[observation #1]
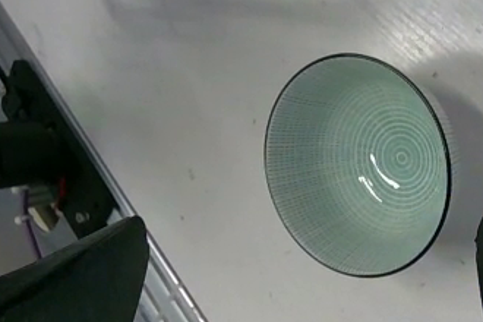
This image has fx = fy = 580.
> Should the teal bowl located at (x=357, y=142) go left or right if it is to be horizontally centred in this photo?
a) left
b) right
a) left
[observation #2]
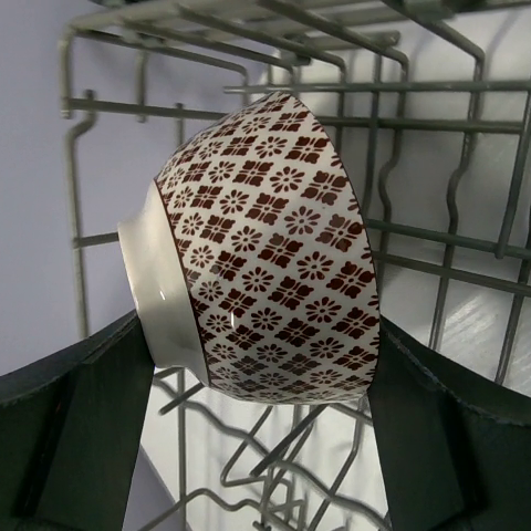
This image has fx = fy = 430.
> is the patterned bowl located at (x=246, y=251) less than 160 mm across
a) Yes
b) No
a) Yes
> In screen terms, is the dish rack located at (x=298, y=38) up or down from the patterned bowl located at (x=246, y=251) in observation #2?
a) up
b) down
a) up
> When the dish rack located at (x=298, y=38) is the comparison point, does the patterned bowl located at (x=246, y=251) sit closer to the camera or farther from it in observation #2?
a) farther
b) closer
b) closer
